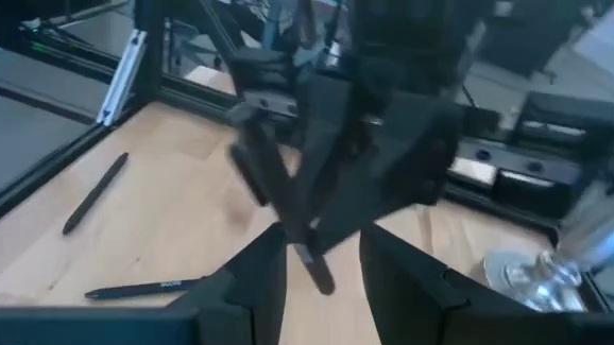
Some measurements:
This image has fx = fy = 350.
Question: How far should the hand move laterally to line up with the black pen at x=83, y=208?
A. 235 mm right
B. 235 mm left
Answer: B.

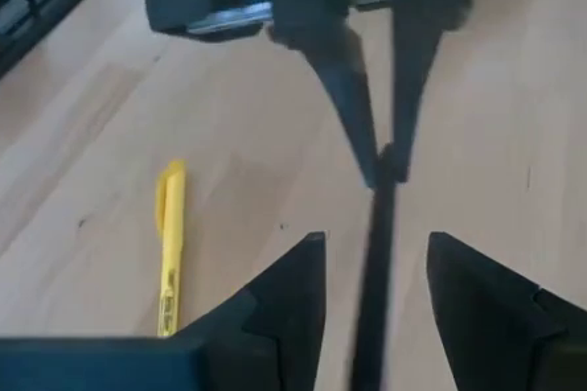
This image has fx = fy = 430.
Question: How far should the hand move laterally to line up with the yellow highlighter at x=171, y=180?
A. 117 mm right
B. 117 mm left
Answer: B.

